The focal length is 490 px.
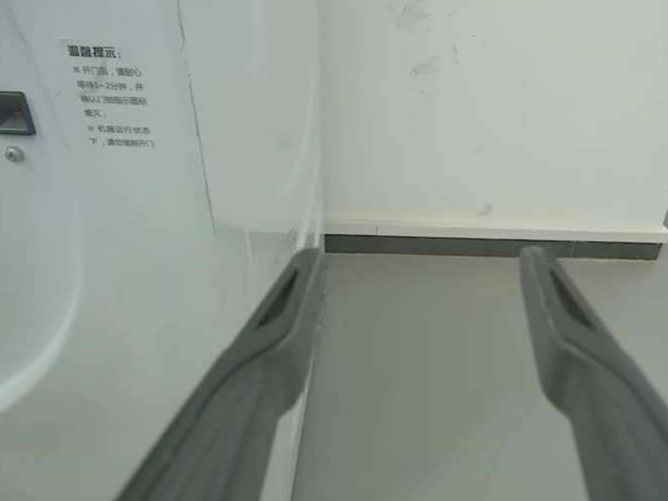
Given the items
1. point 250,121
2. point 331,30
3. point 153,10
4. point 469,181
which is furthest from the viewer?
point 469,181

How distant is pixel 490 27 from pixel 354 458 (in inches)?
26.30

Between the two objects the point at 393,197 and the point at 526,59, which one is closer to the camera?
the point at 526,59

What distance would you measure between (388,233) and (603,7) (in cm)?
53.8

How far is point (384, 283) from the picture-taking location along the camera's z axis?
3.037ft

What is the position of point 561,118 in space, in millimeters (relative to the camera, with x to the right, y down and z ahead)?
(396, -232, 813)

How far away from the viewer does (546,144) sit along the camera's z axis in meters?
0.841

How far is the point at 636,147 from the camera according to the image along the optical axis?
0.822 m

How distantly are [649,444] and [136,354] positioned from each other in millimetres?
324

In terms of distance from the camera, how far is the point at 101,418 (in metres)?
0.378

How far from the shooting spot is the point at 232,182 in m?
0.315

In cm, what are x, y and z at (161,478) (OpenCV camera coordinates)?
(-2.2, 3.0, 6.9)

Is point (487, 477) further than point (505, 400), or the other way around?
point (505, 400)

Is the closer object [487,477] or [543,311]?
[543,311]

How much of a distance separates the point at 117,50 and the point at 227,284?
0.453 feet

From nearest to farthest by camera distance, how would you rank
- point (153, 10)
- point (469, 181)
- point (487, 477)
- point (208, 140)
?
point (153, 10) → point (208, 140) → point (487, 477) → point (469, 181)

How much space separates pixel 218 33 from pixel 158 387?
229 millimetres

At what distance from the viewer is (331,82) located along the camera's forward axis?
2.734 ft

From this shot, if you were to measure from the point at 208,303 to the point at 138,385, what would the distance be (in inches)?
3.66

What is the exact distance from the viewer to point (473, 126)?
84.2 cm

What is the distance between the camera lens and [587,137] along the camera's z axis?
2.706 feet

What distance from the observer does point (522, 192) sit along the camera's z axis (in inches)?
35.33

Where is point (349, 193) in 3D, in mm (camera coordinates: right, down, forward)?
(30, -108, 942)
